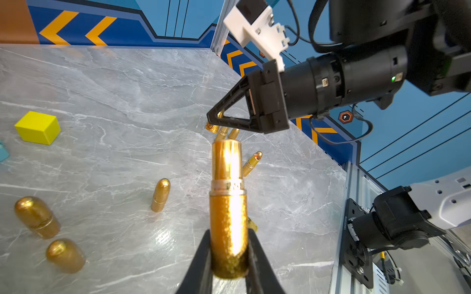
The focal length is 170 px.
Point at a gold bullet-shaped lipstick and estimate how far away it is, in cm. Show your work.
Pixel: (228, 197)
Edge pixels: (209, 209), (246, 208)
Apparent size = sqrt((246 - 209)^2 + (209 - 208)^2) = 37 px
Physical size: about 1.7 cm
Depth = focal length * physical size / apparent size = 170 * 1.7 / 37 = 7.8 cm
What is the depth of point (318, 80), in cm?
16.9
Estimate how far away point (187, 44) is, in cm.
66.8
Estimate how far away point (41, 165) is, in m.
0.22
